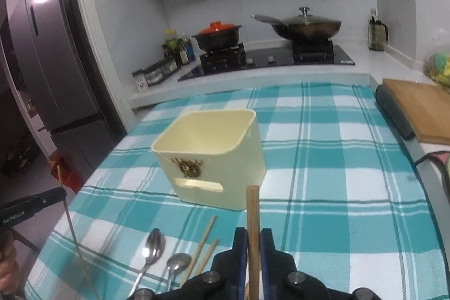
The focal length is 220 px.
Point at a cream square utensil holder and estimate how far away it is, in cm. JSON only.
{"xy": [216, 156], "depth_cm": 29.2}
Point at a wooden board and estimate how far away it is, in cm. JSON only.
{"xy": [435, 113], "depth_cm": 34.7}
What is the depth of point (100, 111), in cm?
88.1
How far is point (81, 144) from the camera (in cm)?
109.7
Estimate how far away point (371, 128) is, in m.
0.474
